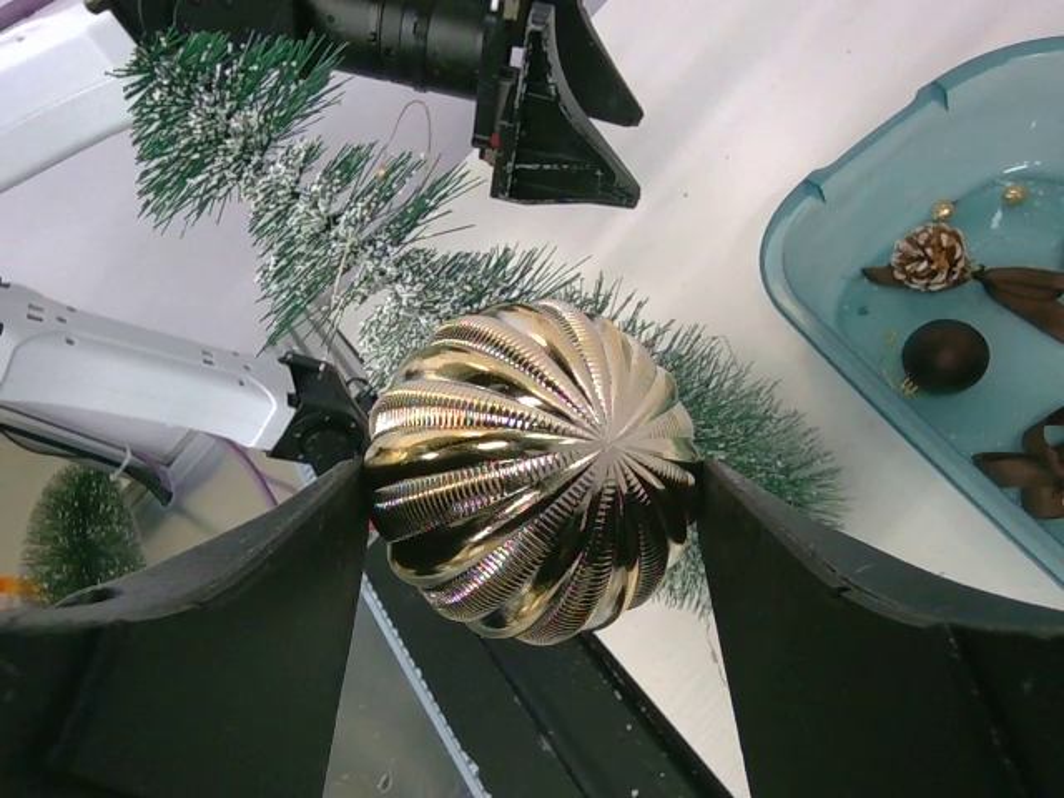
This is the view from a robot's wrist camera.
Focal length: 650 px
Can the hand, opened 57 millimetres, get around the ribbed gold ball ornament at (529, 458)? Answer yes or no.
no
